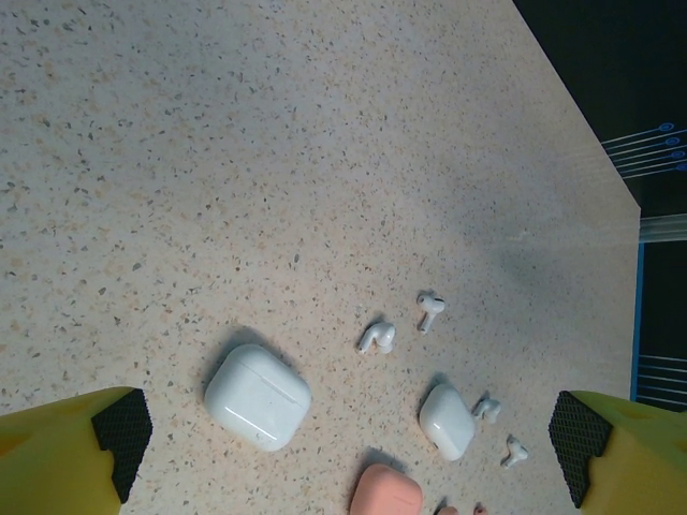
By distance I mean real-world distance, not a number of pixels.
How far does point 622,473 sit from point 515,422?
41.4 cm

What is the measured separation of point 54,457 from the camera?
0.221 ft

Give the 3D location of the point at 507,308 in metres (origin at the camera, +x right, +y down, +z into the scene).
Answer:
(0.172, 0.054, 0.438)

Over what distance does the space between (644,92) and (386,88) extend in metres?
0.449

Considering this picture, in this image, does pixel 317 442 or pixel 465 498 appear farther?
pixel 465 498

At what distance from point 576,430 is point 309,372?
0.200 metres

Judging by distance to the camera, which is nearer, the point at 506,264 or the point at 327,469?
the point at 327,469

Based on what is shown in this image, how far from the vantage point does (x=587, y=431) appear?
8.0cm

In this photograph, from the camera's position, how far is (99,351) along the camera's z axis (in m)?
0.191

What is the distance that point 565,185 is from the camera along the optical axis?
562 millimetres

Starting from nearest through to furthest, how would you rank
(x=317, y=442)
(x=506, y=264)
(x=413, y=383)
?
(x=317, y=442) → (x=413, y=383) → (x=506, y=264)

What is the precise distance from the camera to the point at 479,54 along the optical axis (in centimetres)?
43.1

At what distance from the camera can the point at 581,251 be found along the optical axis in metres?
0.586

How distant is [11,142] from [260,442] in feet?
0.601

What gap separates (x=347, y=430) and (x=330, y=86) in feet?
0.786

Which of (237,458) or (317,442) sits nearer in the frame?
(237,458)

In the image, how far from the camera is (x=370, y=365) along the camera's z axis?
304 millimetres

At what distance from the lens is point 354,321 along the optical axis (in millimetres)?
296

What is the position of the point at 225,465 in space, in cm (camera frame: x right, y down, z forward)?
(-6.4, 11.4, 22.7)

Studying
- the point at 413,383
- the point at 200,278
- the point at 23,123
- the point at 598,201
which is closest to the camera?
the point at 23,123

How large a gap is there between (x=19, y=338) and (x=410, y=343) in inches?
9.88

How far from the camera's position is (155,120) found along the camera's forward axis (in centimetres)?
21.3

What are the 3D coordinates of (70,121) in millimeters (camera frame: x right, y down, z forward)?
(-124, -62, 188)
